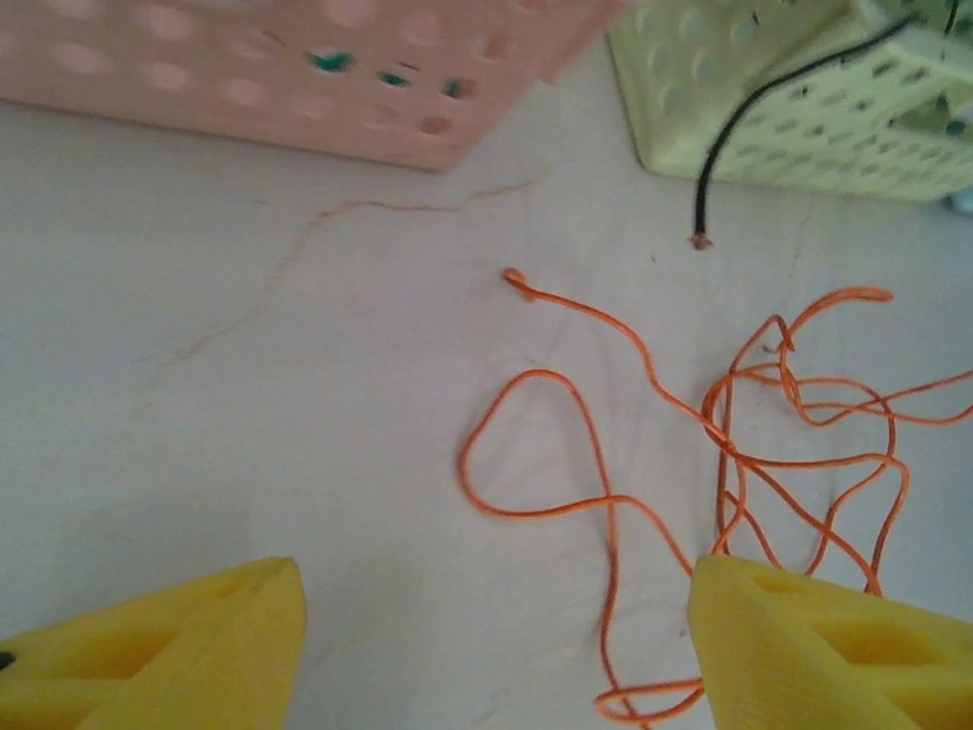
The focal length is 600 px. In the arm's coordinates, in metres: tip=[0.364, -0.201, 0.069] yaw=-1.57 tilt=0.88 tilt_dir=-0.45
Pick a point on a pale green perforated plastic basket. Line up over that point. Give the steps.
Pale green perforated plastic basket: at (873, 125)
Spot straight below the gripper: (392, 579)
Gap right in the picture ≈ 0.136 m
Gap up in the picture ≈ 0.135 m
Picture right, in the arm's axes = (cos(yaw), sin(yaw)) = (cos(-1.57), sin(-1.57)) = (0.001, -1.000)
Picture up, in the arm's axes = (-sin(yaw), cos(yaw)) = (1.000, 0.001)
Move = gap right * picture right + gap up * picture up = 0.136 * (0.001, -1.000) + 0.135 * (1.000, 0.001) = (0.135, -0.136) m
Goal = tip + move = (0.364, -0.201) + (0.135, -0.136) = (0.499, -0.337) m
Length of the move = sqrt(0.135^2 + (-0.136)^2) = 0.192 m
Lined up before moving (within 0.02 m)? 0.192 >= 0.02, so no
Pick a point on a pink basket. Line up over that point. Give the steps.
Pink basket: at (403, 82)
Spot straight below the gripper: (392, 579)
Gap right in the picture ≈ -0.016 m
Gap up in the picture ≈ 0.100 m
Picture right, in the arm's axes = (cos(yaw), sin(yaw)) = (cos(-1.57), sin(-1.57)) = (0.001, -1.000)
Picture up, in the arm's axes = (-sin(yaw), cos(yaw)) = (1.000, 0.001)
Move = gap right * picture right + gap up * picture up = -0.016 * (0.001, -1.000) + 0.100 * (1.000, 0.001) = (0.100, 0.016) m
Goal = tip + move = (0.364, -0.201) + (0.100, 0.016) = (0.464, -0.185) m
Length of the move = sqrt(0.100^2 + 0.016^2) = 0.101 m
Lined up before moving (within 0.02 m)? 0.101 >= 0.02, so no
